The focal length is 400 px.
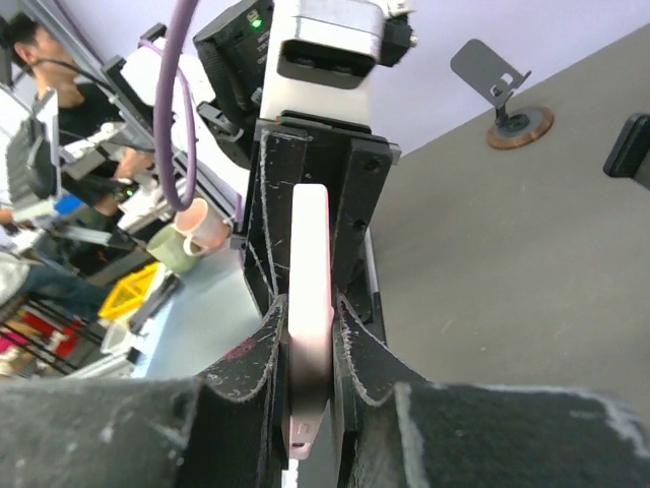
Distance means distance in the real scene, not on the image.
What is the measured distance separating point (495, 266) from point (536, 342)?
0.353 feet

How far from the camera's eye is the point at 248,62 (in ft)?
0.807

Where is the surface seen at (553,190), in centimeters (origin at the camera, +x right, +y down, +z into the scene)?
(27.9, -6.9, 48.3)

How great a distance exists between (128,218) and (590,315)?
1426 mm

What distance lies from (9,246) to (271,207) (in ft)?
10.643

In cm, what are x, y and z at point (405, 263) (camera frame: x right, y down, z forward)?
(11.0, 2.2, 54.2)

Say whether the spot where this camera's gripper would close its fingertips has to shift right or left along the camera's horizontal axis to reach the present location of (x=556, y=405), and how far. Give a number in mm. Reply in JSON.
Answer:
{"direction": "right", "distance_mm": 23}

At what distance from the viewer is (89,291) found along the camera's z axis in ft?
9.816

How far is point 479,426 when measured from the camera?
3.2 cm

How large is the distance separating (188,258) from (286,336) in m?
0.834

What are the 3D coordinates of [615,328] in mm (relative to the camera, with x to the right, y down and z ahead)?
(252, 70, 340)

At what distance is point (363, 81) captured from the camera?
7.60 inches

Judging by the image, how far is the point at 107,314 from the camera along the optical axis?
270.0cm

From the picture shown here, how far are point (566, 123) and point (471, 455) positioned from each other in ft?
2.107

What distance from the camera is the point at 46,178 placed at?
2.096ft

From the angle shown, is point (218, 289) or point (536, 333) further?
point (218, 289)

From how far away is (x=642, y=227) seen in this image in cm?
38.9

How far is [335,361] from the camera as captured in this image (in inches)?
3.36

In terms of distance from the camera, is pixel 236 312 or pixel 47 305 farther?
pixel 47 305

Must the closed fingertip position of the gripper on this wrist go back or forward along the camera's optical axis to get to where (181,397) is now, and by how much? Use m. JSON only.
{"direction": "back", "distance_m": 0.116}

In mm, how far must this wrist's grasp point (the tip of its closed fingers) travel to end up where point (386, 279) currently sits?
405

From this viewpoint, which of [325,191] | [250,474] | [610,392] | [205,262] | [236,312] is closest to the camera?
[250,474]

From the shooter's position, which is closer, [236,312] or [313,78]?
[313,78]

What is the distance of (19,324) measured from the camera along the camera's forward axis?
118.21 inches

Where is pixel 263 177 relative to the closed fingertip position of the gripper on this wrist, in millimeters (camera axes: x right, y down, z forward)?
(-26, -54, 45)

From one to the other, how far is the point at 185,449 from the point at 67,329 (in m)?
3.762

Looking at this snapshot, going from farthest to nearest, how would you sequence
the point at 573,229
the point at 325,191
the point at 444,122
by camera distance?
the point at 444,122 → the point at 573,229 → the point at 325,191
